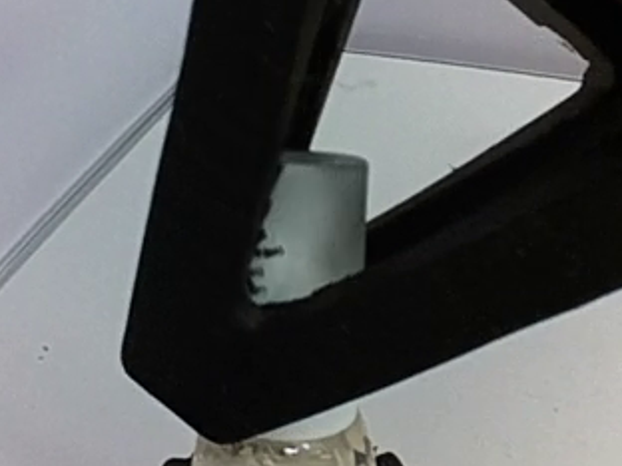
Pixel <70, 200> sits 26.7 inches from the camera.
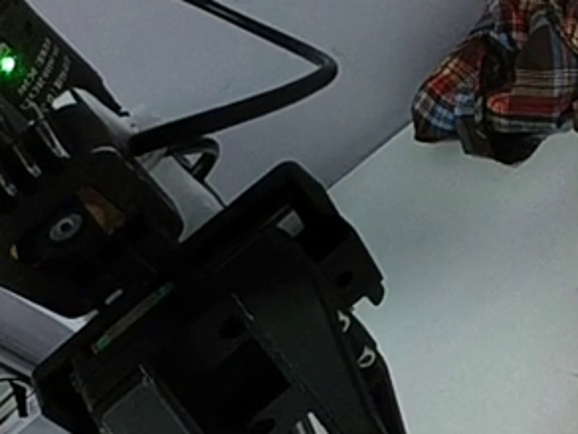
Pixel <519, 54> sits 22.8 inches from the camera.
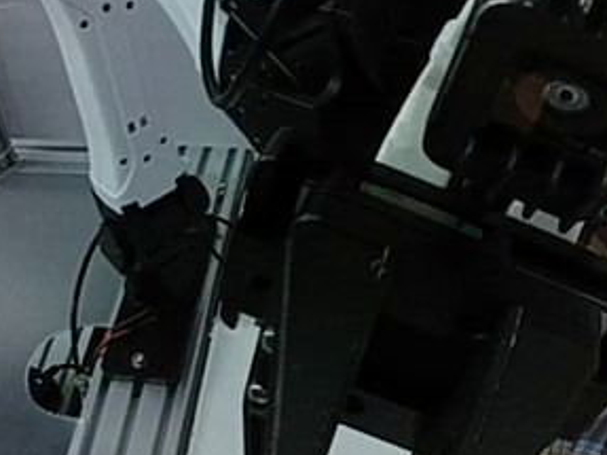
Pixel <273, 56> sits 10.6 inches from the camera.
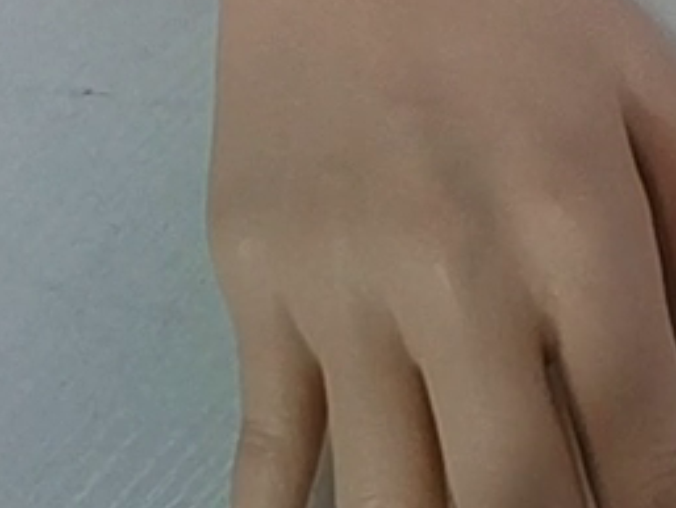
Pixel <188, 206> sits 7.1 inches from the camera.
